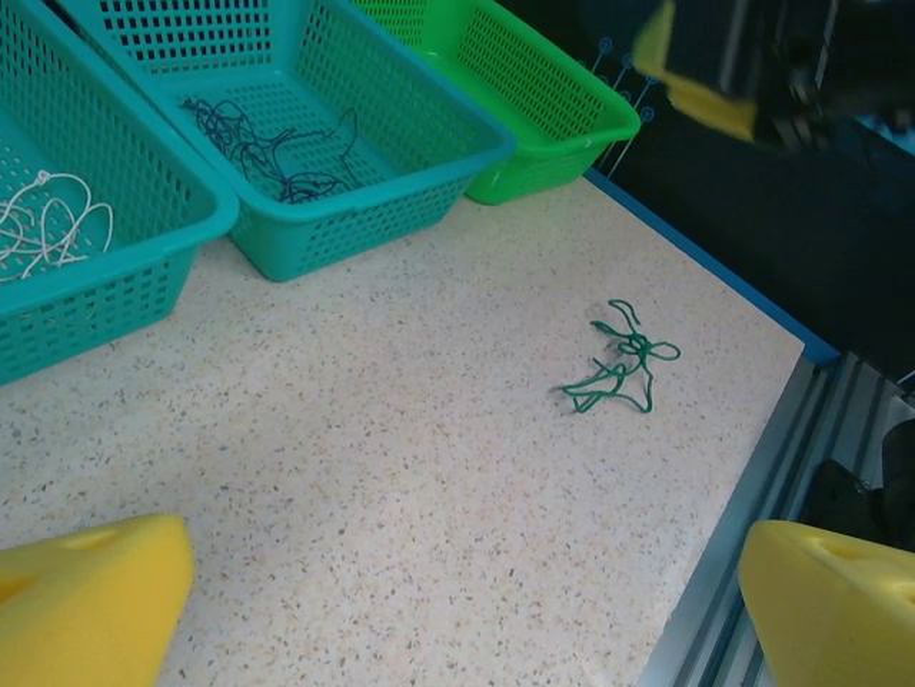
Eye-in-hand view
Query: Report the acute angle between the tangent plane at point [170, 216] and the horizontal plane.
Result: 76°
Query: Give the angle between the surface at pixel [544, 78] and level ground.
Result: 80°
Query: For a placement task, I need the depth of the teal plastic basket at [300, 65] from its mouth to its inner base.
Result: 10.2 cm
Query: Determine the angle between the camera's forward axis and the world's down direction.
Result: 44°
